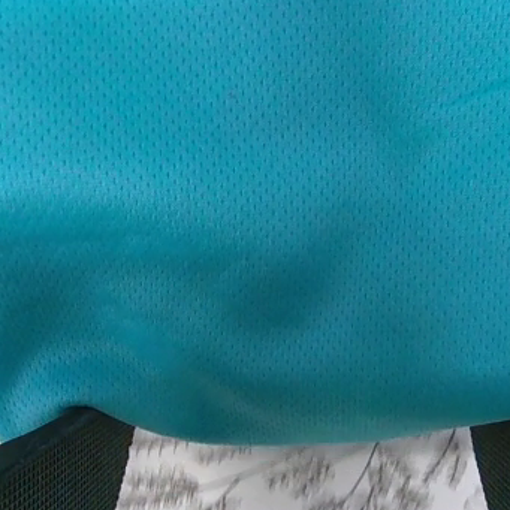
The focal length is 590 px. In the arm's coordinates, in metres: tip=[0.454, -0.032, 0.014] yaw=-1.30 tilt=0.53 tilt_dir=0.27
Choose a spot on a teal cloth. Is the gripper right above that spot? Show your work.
Teal cloth: at (305, 168)
Spot straight below the gripper: (300, 399)
Error right in the picture ≈ 0.001 m
Error up in the picture ≈ 0.058 m
Picture right, in the arm's axes = (cos(yaw), sin(yaw)) = (cos(-1.30), sin(-1.30)) = (0.267, -0.964)
Picture up, in the arm's axes = (-sin(yaw), cos(yaw)) = (0.964, 0.267)
Move = error right × picture right + error up × picture up = 0.001 × (0.267, -0.964) + 0.058 × (0.964, 0.267) = (0.056, 0.015) m
Target = tip + move = (0.454, -0.032) + (0.056, 0.015) = (0.510, -0.017) m
Length of the move = √(0.056² + 0.015²) = 0.058 m
Lined up (within 0.02 m)? 0.058 ≥ 0.02, so no
